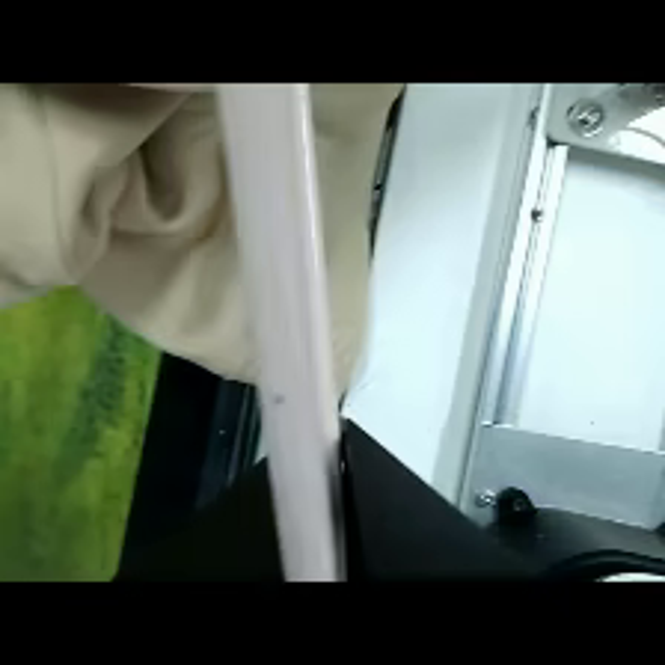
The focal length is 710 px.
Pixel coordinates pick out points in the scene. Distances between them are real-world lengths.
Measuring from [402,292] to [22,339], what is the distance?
0.206 m

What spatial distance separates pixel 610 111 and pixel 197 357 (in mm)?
257

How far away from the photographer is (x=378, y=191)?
396 millimetres

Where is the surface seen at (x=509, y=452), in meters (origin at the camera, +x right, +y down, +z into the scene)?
(0.111, 0.061, 0.399)

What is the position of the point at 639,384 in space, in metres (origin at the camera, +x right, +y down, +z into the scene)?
(0.192, 0.024, 0.415)

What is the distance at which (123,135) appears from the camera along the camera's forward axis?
1.042 ft

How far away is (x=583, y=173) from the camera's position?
0.403 meters

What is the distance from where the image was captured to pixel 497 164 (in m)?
0.401

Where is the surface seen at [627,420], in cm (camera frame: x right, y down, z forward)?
(18.5, 4.4, 41.5)

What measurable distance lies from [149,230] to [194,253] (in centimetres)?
2.9

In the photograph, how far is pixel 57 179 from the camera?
30.7cm

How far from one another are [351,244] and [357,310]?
0.035m

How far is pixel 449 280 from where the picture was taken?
40.2cm

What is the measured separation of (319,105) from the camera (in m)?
0.331

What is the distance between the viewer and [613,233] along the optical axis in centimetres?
40.8

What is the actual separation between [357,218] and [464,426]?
0.131 m

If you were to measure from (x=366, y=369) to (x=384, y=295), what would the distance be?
4.3 cm

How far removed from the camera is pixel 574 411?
0.411 meters
